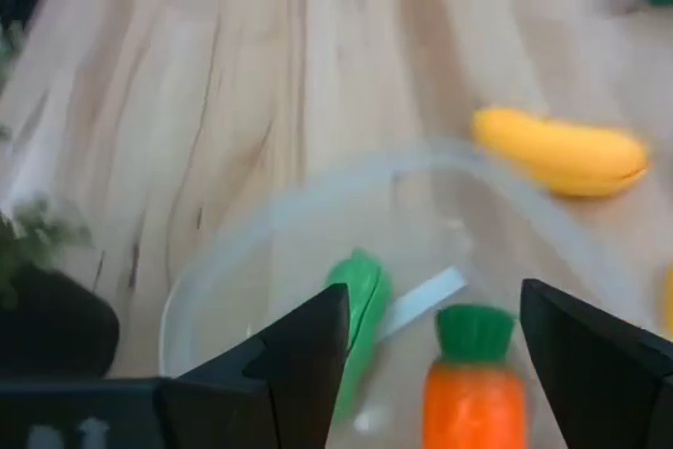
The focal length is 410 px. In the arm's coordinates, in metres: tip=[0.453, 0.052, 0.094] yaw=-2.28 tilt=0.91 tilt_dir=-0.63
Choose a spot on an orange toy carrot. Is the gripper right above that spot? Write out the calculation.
Orange toy carrot: pixel (475, 412)
Where the gripper would land: (437, 358)
Error right in the picture: about 0.013 m
Error up in the picture: about -0.021 m
Picture right, in the arm's axes = (cos(yaw), sin(yaw)) = (cos(-2.28), sin(-2.28)) = (-0.651, -0.759)
Picture up, in the arm's axes = (-sin(yaw), cos(yaw)) = (0.759, -0.651)
Move = error right * picture right + error up * picture up = 0.013 * (-0.651, -0.759) + (-0.021) * (0.759, -0.651) = (-0.024, 0.004) m
Target = tip + move = (0.453, 0.052) + (-0.024, 0.004) = (0.429, 0.056) m
Distance to move = sqrt((-0.024)^2 + 0.004^2) = 0.024 m
Lined up (within 0.02 m)? 0.024 >= 0.02, so no
